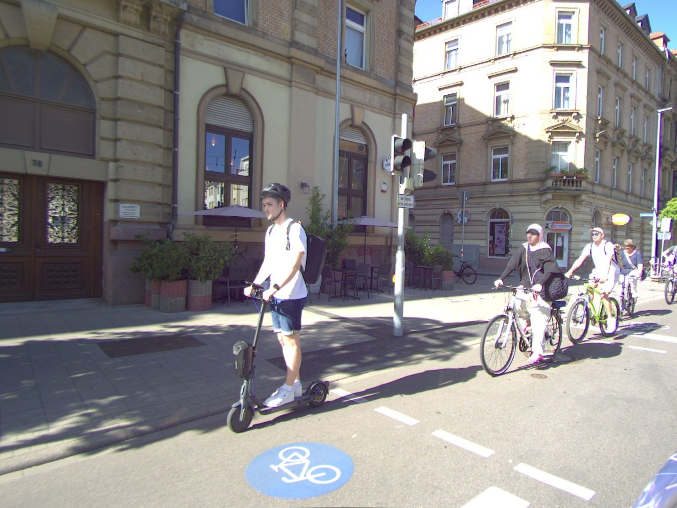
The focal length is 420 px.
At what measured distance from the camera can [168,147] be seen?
9.63 metres

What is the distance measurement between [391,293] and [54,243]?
8.04 meters

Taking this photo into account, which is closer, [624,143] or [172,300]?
[172,300]

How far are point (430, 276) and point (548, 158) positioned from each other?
50.8ft

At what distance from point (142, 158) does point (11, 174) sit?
2.35 m

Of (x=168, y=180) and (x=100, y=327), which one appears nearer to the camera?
(x=100, y=327)

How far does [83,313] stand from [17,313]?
111 cm

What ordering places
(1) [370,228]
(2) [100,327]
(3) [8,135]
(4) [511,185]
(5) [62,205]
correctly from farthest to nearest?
(4) [511,185] > (1) [370,228] > (5) [62,205] > (3) [8,135] > (2) [100,327]

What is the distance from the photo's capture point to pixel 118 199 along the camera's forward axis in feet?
29.6

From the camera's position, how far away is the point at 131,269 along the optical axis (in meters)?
8.58

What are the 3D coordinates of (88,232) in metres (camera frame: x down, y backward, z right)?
(-0.45, -9.15, -5.38)

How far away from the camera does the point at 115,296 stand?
8.78m

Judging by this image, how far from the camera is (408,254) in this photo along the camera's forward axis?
46.8 feet

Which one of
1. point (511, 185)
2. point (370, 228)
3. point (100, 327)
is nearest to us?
point (100, 327)

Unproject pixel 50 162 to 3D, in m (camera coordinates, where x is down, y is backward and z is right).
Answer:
(-1.72, -8.33, -5.63)

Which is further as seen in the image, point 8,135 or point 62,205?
point 62,205

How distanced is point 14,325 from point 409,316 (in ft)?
22.2

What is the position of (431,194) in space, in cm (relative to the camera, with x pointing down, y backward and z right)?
(-396, -2874, 646)

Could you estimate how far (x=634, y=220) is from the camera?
97.1 feet

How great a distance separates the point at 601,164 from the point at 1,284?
96.6 ft

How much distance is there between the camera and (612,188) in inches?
1041

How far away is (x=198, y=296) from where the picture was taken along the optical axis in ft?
27.7

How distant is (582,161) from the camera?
2389cm
